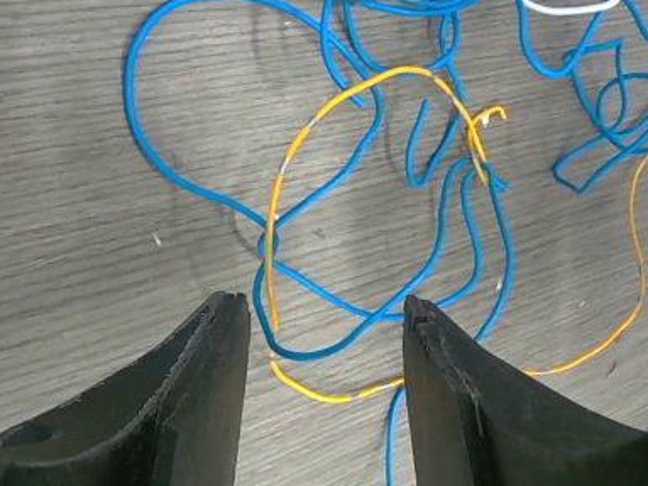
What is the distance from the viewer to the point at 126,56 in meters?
0.16

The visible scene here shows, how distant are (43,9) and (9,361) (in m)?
0.08

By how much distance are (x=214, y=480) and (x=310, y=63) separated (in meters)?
0.12

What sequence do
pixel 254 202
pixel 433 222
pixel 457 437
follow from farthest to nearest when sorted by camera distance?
pixel 433 222 → pixel 254 202 → pixel 457 437

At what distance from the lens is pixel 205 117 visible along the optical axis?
6.80 inches

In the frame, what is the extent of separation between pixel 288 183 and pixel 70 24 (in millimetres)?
69

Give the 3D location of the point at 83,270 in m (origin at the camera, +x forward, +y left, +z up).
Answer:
(0.167, 0.060, -0.007)

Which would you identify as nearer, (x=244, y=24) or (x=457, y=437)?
(x=457, y=437)

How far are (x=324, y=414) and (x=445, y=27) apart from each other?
0.13 metres

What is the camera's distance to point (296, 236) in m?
0.19

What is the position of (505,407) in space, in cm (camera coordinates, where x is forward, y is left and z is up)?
(8.4, -2.3, -2.1)

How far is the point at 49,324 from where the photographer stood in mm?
166

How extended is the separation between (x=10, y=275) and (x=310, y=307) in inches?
3.30

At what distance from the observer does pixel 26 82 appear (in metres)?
0.15

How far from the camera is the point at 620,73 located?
0.24 metres

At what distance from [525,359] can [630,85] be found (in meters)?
0.11

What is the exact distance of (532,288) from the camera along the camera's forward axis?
0.817 ft

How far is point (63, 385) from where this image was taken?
0.563 feet

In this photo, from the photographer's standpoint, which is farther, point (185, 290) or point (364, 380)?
point (364, 380)

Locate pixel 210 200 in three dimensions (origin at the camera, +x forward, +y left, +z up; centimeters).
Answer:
(17.9, 3.0, 1.1)

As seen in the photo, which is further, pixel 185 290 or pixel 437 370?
pixel 185 290

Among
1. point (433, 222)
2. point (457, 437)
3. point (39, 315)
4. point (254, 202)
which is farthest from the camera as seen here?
point (433, 222)

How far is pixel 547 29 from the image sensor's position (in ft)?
0.73
